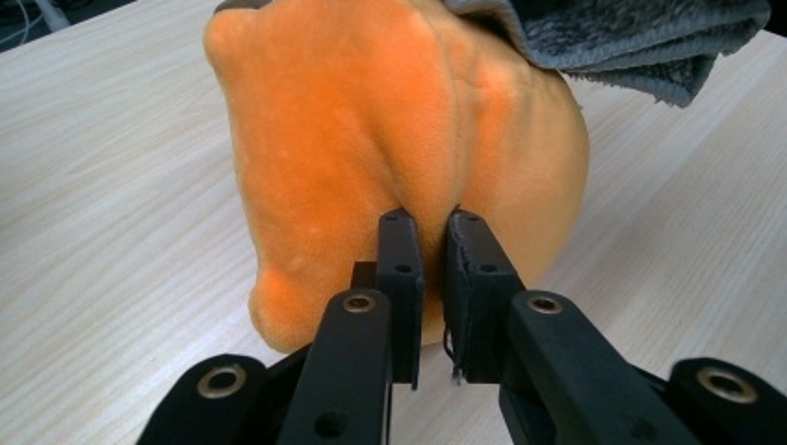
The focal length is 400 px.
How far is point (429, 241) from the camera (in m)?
0.100
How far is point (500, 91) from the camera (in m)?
0.104
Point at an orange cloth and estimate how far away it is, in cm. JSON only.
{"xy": [372, 119], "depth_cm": 9.7}
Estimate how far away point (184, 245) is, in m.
0.203
